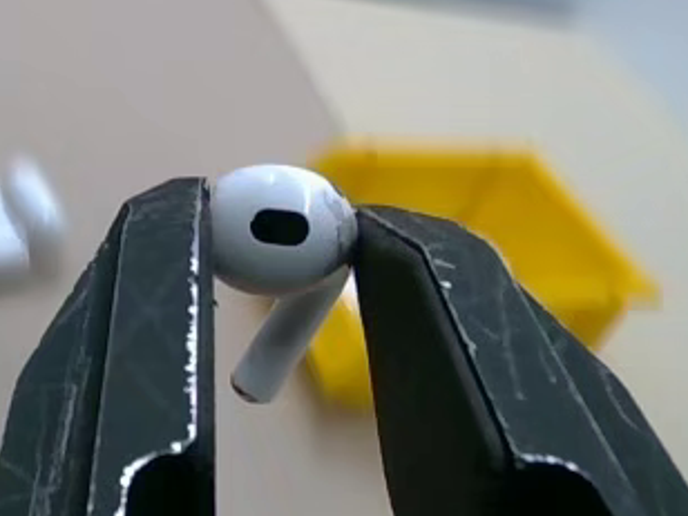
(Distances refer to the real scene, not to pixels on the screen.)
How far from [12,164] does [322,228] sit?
1.191 feet

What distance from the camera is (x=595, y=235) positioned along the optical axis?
1.505 ft

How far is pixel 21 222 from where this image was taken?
0.38 meters

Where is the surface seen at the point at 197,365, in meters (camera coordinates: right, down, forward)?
(-0.011, 0.008, 0.063)

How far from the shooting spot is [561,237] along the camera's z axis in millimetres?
470

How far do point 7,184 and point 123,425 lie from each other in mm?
352

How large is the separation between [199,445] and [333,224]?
0.04 metres

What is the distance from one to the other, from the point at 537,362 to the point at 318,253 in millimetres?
34

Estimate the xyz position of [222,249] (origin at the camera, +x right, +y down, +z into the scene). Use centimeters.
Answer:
(-1.3, -0.1, 9.6)

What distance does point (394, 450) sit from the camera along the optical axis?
8.4cm

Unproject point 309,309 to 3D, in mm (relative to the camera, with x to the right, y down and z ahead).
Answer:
(-4, 6, 111)

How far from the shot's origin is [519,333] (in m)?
0.07

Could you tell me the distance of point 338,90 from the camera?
2.043ft

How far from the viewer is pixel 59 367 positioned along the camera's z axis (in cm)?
6.4

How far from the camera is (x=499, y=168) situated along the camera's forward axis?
0.50m

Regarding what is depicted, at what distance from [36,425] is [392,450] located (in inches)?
1.37

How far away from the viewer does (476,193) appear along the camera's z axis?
510 millimetres

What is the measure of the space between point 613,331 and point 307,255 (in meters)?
0.43
